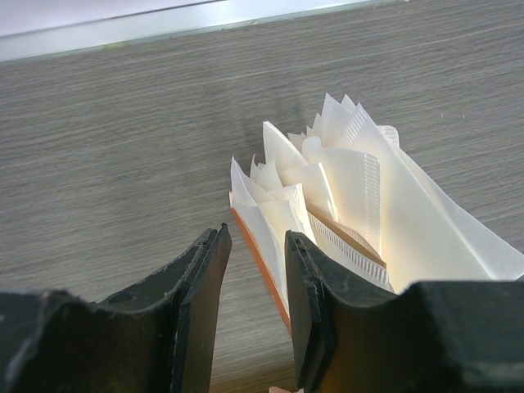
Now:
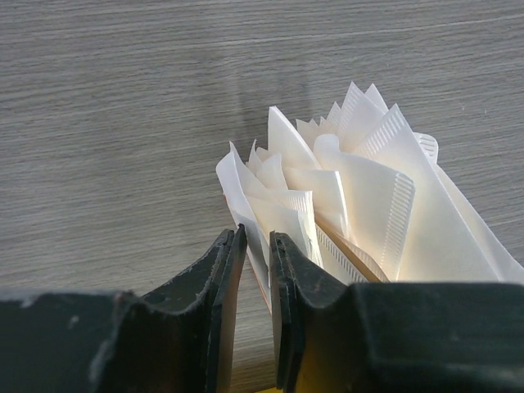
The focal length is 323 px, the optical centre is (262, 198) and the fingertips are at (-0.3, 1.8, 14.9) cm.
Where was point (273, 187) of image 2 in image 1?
[270, 188]
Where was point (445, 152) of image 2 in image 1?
[431, 156]
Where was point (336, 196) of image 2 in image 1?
[323, 185]
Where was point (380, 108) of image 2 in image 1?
[350, 110]
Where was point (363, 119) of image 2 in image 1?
[339, 121]
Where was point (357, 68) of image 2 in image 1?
[340, 89]
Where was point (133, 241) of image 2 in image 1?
[153, 256]
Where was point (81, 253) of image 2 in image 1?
[108, 269]
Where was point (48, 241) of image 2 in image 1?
[80, 260]
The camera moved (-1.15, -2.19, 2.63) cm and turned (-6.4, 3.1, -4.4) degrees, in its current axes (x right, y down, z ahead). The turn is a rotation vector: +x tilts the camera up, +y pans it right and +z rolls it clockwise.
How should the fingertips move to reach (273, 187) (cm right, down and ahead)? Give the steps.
Match in image 1: (270, 188)
Lens distortion: small
Without the rotation = (270, 188) rotated by (6.4, -3.1, 4.4) degrees = (255, 152)
Shift in y = 152 - 187 = -35 px
Pixels from centre = 152 - 198 = -46 px
Depth = (focal length * move down - pixels from centre * move ahead) / shift = (323 * (-2.19) - (-46) * 2.63) / (-35) = (-707.37 - (-120.98)) / (-35) = -586.39 / (-35) = 16.8 cm
Right of the camera = (x - centre x) * depth / focal length = (273 - 262) * 16.8 / 323 = 0.6 cm
Down from the camera = (y - centre y) * depth / focal length = (187 - 198) * 16.8 / 323 = -0.6 cm
Offset = (right, down, depth) - fingertips = (0.6, -0.6, 16.8) - (-0.3, 1.8, 14.9) = (0.9, -2.4, 1.9) cm
If I closed now, would that point be between the fingertips? no
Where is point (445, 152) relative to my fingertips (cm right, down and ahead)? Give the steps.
Match in image 1: (431, 156)
Lens distortion: small
Without the rotation = (431, 156) rotated by (6.4, -3.1, 4.4) degrees = (416, 133)
Shift in x = 416 - 445 = -29 px
Pixels from centre = 416 - 262 = 154 px
Depth = (focal length * move right - pixels from centre * move ahead) / shift = (323 * (-1.15) - 154 * 2.63) / (-29) = (-371.45 - 405.02) / (-29) = -776.47 / (-29) = 26.8 cm
Right of the camera: about 15.4 cm
Down from the camera: about -3.8 cm
Offset = (right, down, depth) - fingertips = (15.4, -3.8, 26.8) - (-0.3, 1.8, 14.9) = (15.7, -5.6, 11.9) cm
If I closed now, would that point be between the fingertips? no
